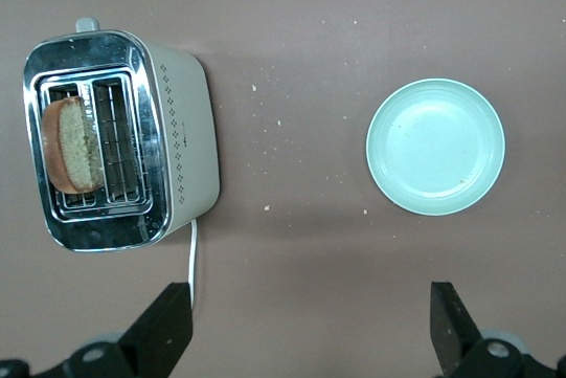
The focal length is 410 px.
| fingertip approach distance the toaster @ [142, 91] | 29 centimetres |
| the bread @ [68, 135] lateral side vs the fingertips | Left |
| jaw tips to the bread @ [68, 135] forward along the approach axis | 26 centimetres |
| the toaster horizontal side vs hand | Left |
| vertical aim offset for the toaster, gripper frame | 9 centimetres up |
